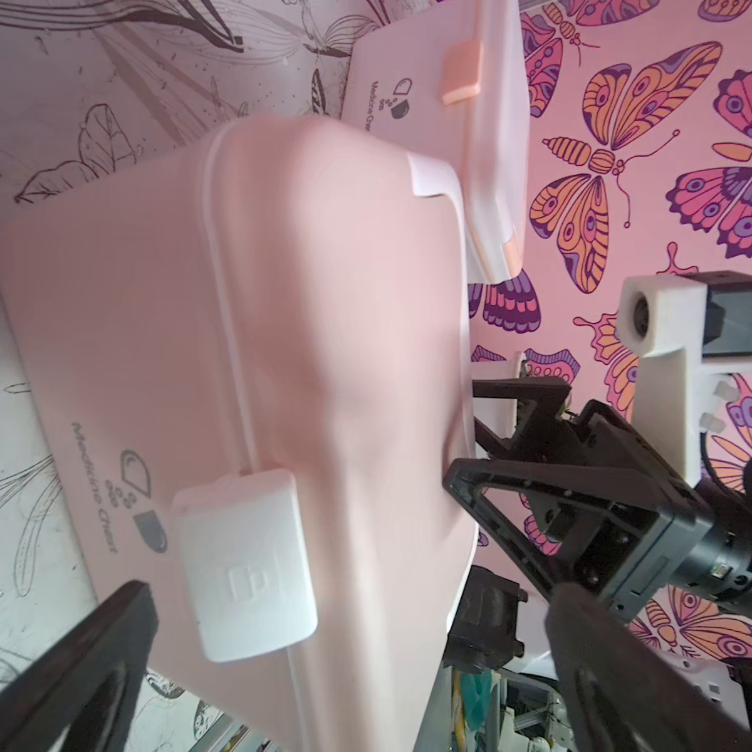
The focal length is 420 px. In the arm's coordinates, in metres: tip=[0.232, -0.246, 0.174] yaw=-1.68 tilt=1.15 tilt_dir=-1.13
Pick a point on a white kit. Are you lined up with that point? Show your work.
White kit: pixel (398, 58)
Spot straight below the gripper: (257, 581)
Gap right in the picture ≈ 0.264 m
Gap up in the picture ≈ 0.324 m
Picture right, in the arm's axes = (cos(yaw), sin(yaw)) = (cos(-1.68), sin(-1.68)) = (-0.109, -0.994)
Picture up, in the arm's axes = (-sin(yaw), cos(yaw)) = (0.994, -0.109)
Move = gap right × picture right + gap up × picture up = 0.264 × (-0.109, -0.994) + 0.324 × (0.994, -0.109) = (0.293, -0.298) m
Target = tip + move = (0.232, -0.246) + (0.293, -0.298) = (0.525, -0.544) m
Length of the move = √(0.293² + (-0.298)²) = 0.418 m
Lined up (within 0.02 m)? 0.418 ≥ 0.02, so no
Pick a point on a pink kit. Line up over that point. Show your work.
Pink kit: pixel (229, 339)
Spot straight below the gripper: (257, 581)
Gap right in the picture ≈ -0.009 m
Gap up in the picture ≈ 0.057 m
Picture right, in the arm's axes = (cos(yaw), sin(yaw)) = (cos(-1.68), sin(-1.68)) = (-0.109, -0.994)
Picture up, in the arm's axes = (-sin(yaw), cos(yaw)) = (0.994, -0.109)
Move = gap right × picture right + gap up × picture up = -0.009 × (-0.109, -0.994) + 0.057 × (0.994, -0.109) = (0.058, 0.003) m
Target = tip + move = (0.232, -0.246) + (0.058, 0.003) = (0.290, -0.243) m
Length of the move = √(0.058² + 0.003²) = 0.058 m
Lined up before moving (within 0.02 m)? 0.058 ≥ 0.02, so no
